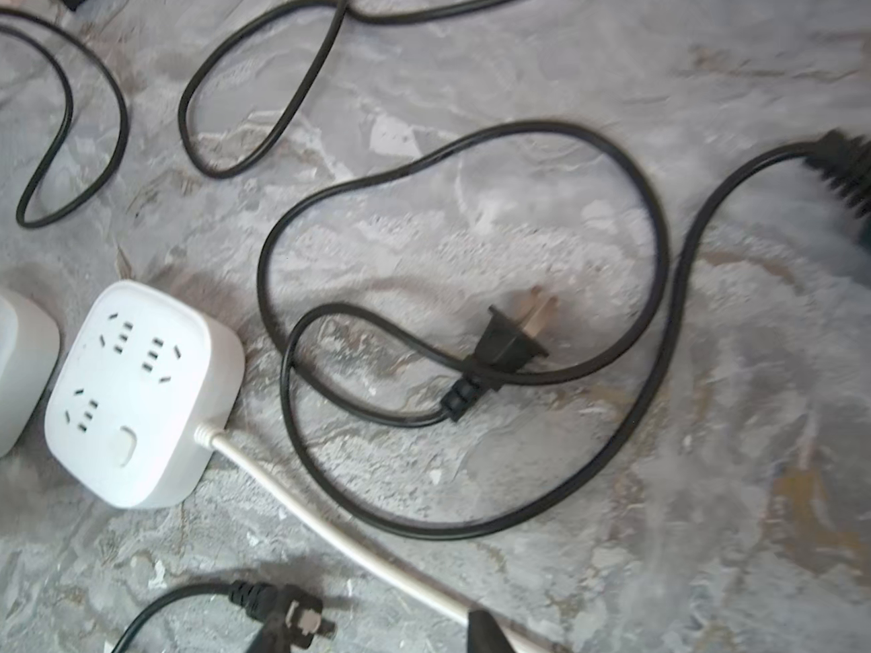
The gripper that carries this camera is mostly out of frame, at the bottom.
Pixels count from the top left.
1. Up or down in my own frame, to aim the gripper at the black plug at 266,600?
down
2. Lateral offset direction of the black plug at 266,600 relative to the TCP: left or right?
left
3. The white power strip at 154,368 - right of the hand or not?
no
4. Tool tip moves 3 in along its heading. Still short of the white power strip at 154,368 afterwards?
yes
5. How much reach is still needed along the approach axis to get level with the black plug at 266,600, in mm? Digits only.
68
